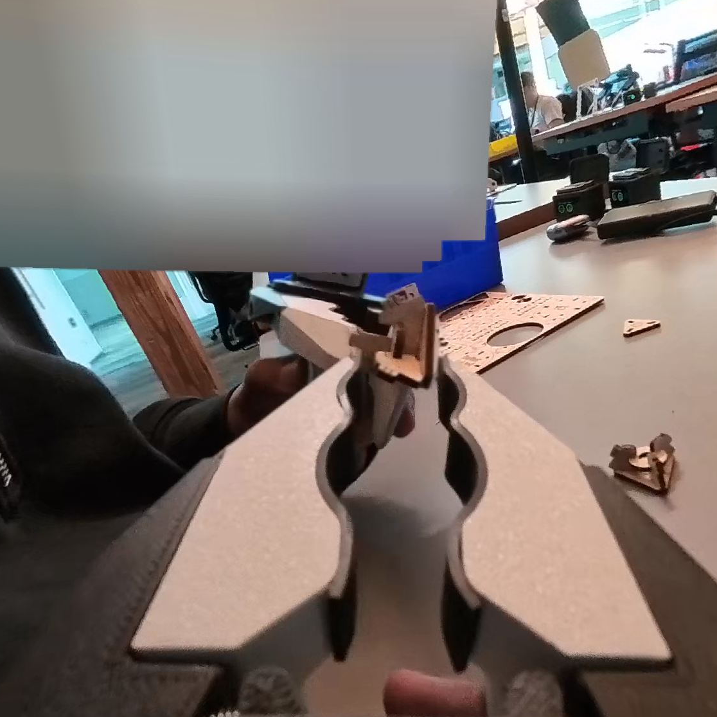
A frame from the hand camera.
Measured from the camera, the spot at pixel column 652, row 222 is 61.5 centimetres away.
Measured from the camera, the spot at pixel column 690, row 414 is 27.3 centimetres away.
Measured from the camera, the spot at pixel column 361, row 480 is 33.9 centimetres away.
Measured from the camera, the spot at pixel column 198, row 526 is 8.1 centimetres away.
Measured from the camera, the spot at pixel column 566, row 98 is 411.5 centimetres away.
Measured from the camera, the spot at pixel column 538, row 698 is 5.3 centimetres away.
